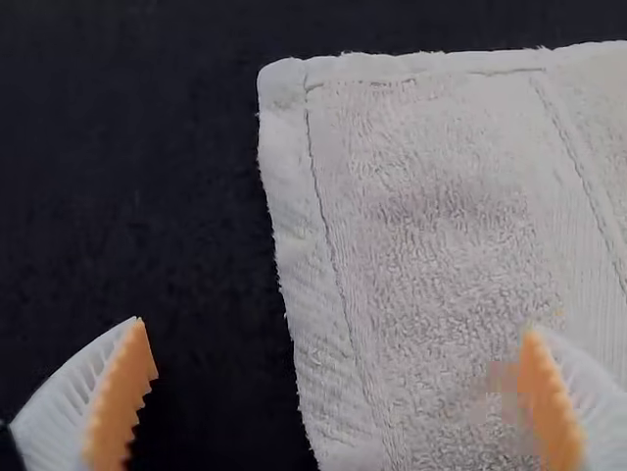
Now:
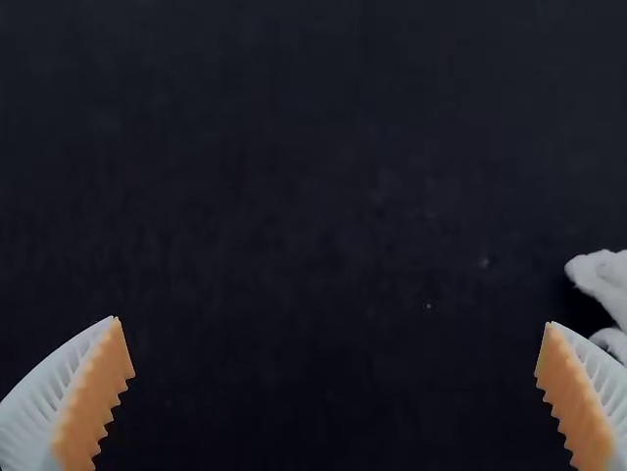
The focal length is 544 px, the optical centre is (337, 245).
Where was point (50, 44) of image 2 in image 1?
out of view
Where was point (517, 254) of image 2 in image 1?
out of view
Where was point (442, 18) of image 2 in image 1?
out of view
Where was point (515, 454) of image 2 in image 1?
out of view
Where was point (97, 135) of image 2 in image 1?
out of view
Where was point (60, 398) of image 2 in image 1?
on the gripper
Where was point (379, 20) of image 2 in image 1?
out of view
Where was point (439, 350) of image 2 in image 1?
out of view
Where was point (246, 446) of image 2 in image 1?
out of view
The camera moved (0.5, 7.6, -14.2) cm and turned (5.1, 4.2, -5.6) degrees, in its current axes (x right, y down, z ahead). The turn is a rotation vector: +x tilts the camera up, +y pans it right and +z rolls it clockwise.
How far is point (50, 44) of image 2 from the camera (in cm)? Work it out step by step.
Match in image 1: out of view, so can't triangulate
Depth: about 27.9 cm
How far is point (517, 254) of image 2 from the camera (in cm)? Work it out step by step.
Match in image 1: out of view, so can't triangulate
Depth: about 24.2 cm
